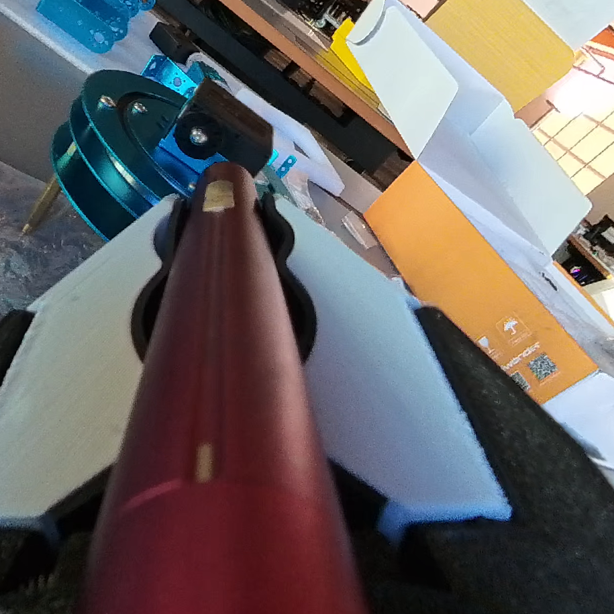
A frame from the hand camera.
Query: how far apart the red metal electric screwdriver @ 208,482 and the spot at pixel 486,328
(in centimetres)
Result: 46.8 centimetres
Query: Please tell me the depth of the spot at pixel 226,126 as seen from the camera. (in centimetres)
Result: 20.7 centimetres
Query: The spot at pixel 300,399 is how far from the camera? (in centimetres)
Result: 6.9 centimetres
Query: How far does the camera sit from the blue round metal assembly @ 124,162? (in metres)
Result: 0.184 metres
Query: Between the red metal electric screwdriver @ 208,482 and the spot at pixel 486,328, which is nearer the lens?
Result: the red metal electric screwdriver @ 208,482
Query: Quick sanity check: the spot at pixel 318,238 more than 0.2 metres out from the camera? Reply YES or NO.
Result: NO
